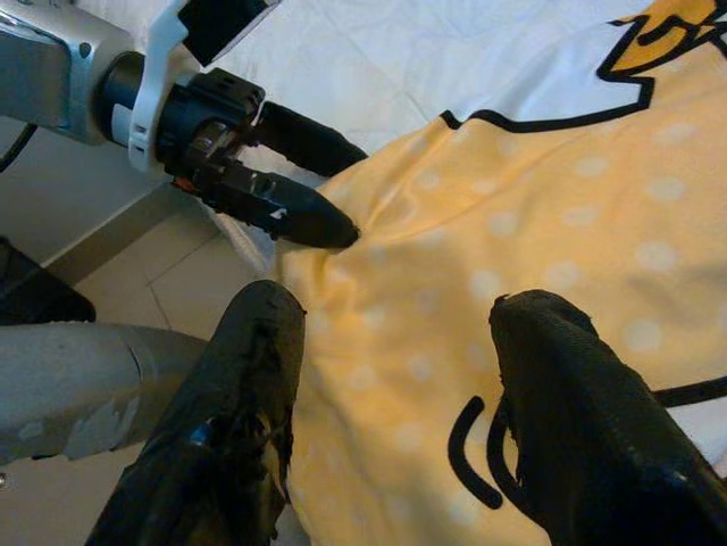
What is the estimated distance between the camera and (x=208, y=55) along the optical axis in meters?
0.201

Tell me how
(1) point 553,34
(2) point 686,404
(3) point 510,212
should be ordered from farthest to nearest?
(1) point 553,34, (3) point 510,212, (2) point 686,404

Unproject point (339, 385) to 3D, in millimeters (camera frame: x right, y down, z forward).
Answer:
(-12, 52, 207)

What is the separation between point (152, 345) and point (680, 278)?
364mm

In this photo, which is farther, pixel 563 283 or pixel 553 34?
pixel 553 34

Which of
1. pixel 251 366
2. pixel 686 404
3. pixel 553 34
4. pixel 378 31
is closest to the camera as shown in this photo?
pixel 251 366

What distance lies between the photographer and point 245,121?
0.751 feet

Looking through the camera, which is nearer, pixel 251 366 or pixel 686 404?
pixel 251 366

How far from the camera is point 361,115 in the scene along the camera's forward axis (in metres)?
0.302

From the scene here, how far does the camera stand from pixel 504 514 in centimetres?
15.9

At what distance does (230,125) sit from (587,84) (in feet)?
0.594

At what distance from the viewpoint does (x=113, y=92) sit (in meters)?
0.217

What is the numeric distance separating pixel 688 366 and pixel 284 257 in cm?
17.5

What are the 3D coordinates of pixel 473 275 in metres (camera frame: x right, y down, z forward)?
(0.044, 0.002, 0.188)

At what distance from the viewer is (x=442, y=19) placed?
0.331 m

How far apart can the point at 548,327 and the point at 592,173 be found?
0.127 metres

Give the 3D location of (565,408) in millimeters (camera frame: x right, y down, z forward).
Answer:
(30, 21, 70)

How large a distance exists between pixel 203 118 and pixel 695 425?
0.228 m

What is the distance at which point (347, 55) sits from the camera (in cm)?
34.4

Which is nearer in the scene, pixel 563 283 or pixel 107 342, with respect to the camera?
pixel 563 283

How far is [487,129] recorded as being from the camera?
8.98 inches

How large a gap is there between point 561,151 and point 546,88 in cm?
6.6

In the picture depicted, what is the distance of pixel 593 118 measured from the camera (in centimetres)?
22.1
